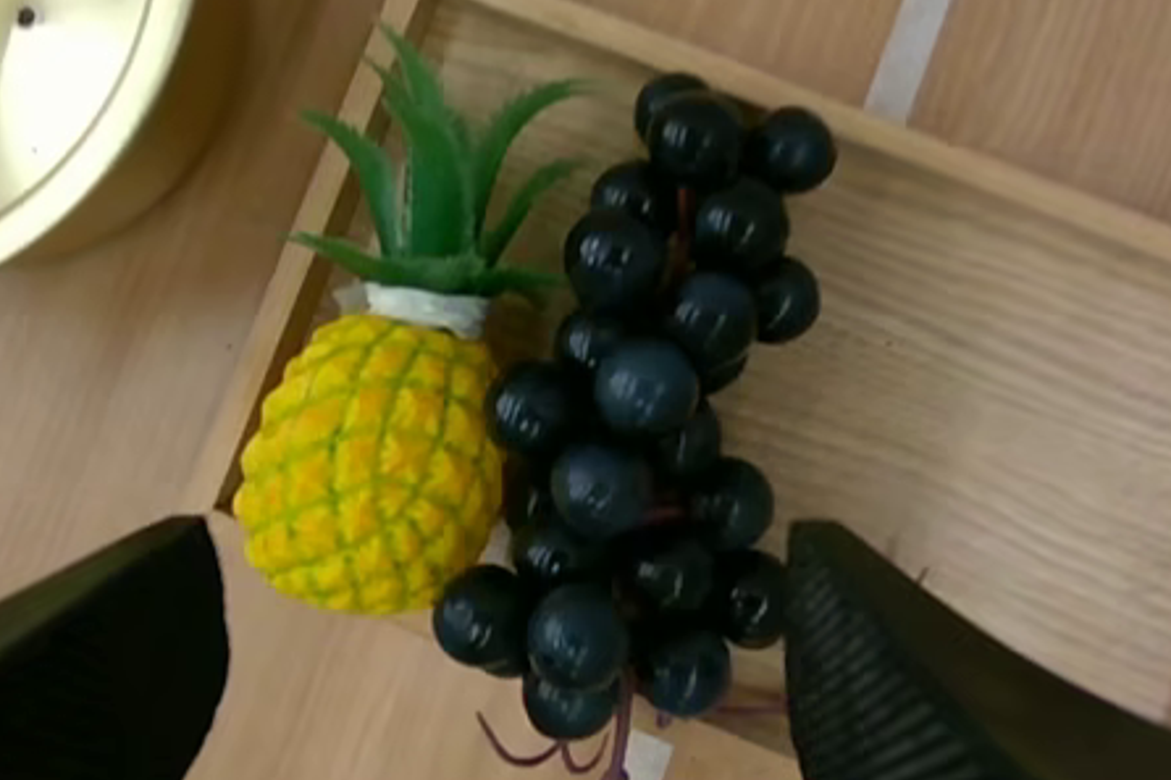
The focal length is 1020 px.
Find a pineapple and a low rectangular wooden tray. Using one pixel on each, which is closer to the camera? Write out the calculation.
Pineapple: pixel (368, 495), depth: about 21.0 cm
Low rectangular wooden tray: pixel (1088, 416), depth: about 25.3 cm
Compare the depths: 21.0 < 25.3
Answer: pineapple
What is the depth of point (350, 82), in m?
0.259
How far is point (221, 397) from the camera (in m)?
0.282
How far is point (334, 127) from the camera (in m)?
0.223
